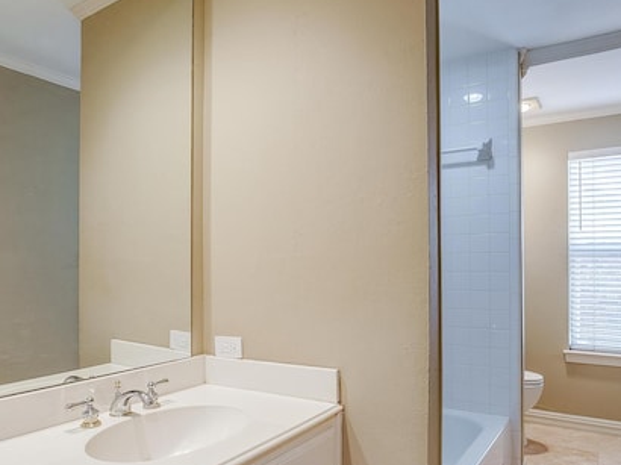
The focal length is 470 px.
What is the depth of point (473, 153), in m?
2.752
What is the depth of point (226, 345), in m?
1.663
